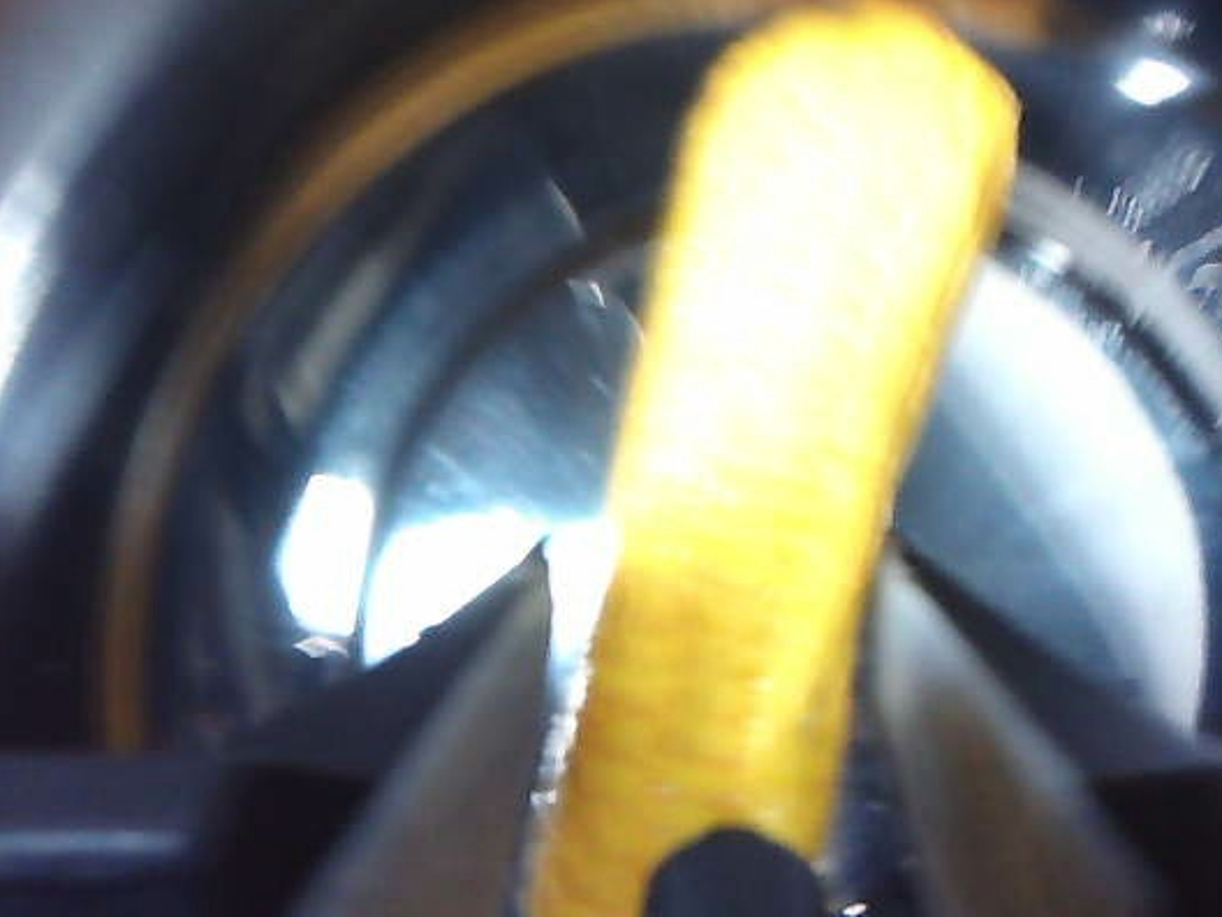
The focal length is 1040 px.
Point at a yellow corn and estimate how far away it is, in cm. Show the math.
Position in the image: (806, 385)
Endpoints: (654, 866), (889, 4)
Span in the image = √((889 - 654)² + (866 - 4)²) = 893 px
Real span ≈ 10.0 cm
Depth = focal length × real span / span in the image = 1040 × 10.0 / 893 = 11.6 cm
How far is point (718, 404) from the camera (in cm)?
11.7
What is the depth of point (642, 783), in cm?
11.2
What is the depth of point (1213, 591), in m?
0.169
